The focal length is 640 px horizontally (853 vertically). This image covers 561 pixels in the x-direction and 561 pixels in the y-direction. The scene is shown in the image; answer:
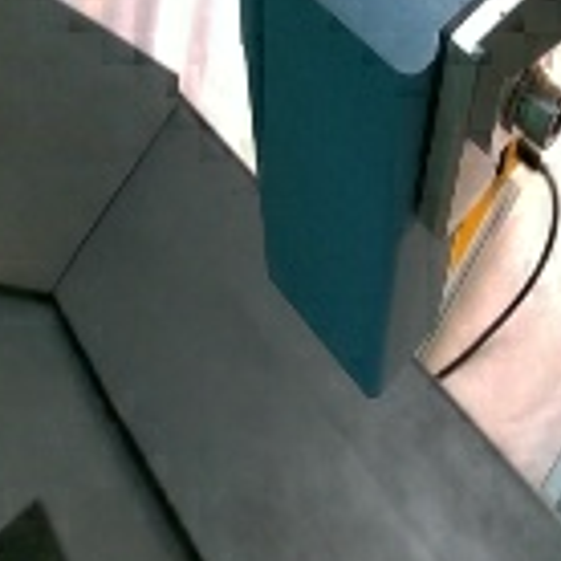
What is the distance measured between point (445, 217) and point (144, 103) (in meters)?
0.568

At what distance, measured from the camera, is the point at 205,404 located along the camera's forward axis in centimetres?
49.3

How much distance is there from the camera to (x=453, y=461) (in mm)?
461

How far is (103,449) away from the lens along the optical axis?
1.543 ft

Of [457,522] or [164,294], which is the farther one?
[164,294]

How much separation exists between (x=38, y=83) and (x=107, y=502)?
0.928 feet

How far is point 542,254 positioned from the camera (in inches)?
19.96

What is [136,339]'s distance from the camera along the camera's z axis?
20.71 inches

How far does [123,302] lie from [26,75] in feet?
0.551

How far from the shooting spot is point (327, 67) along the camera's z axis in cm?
12.0

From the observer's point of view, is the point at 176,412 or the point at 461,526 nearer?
the point at 461,526

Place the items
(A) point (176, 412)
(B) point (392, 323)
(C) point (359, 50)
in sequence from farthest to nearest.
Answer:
1. (A) point (176, 412)
2. (B) point (392, 323)
3. (C) point (359, 50)

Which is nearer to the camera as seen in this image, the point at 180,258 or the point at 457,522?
the point at 457,522

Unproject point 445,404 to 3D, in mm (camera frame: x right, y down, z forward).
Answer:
(127, 71, 486)

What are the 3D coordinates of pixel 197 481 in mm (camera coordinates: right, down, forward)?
(-58, 106, 460)

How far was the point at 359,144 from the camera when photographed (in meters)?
0.123

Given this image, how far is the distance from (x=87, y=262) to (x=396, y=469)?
0.300 m

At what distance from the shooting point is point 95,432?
476 mm

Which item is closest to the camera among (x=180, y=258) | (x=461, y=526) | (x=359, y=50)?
(x=359, y=50)

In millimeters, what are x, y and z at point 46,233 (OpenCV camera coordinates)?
(-199, -31, 554)

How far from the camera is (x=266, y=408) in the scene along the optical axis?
0.488 m

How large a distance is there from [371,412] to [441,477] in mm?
62
